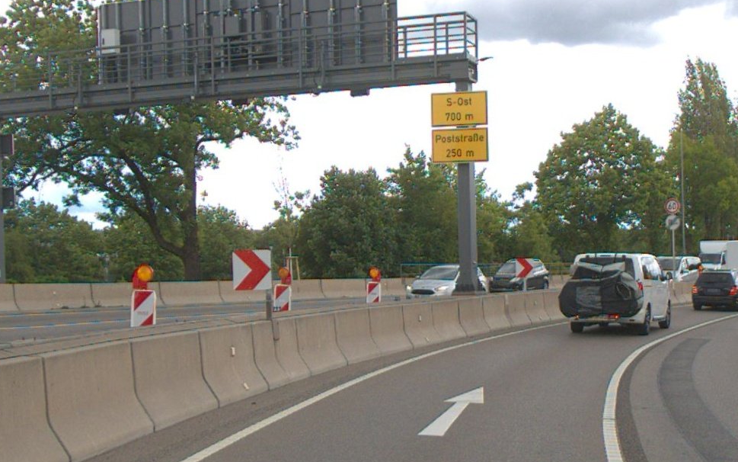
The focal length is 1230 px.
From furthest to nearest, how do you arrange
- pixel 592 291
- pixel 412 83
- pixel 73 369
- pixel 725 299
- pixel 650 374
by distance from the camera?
pixel 725 299, pixel 412 83, pixel 592 291, pixel 650 374, pixel 73 369

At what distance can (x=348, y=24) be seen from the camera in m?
31.0

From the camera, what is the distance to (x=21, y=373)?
351 inches

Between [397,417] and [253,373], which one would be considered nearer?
[397,417]

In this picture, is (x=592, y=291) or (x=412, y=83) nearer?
(x=592, y=291)

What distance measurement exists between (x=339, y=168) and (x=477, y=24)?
115ft

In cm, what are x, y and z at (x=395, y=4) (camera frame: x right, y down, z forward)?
(70, -560, 3220)

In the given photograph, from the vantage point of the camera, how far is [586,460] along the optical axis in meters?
10.2

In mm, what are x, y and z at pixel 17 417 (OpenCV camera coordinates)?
(-2497, 1262, 8813)

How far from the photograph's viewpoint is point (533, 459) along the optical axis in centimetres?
1026

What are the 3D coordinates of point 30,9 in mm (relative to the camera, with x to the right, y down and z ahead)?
(-13884, -8657, 51339)

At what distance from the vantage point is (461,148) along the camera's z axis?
29.9m

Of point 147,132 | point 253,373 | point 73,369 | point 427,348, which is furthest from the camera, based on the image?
point 147,132

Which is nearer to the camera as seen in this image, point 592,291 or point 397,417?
point 397,417

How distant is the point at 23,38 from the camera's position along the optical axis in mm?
52111

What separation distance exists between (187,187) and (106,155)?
12.3ft

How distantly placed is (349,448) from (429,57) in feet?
67.4

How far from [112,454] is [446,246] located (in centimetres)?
5773

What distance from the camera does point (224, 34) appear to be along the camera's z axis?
33.5 meters

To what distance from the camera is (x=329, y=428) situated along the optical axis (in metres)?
12.0

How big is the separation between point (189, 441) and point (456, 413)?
11.5 feet

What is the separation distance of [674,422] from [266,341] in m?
5.42

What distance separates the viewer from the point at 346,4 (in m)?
32.7
